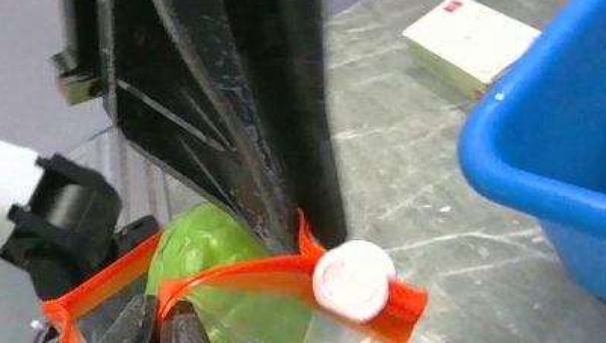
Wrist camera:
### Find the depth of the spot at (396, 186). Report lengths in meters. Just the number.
0.517

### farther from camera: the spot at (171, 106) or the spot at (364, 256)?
spot at (171, 106)

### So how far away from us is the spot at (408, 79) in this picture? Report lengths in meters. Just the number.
0.599

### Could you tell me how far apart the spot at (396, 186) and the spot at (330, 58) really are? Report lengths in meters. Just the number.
0.201

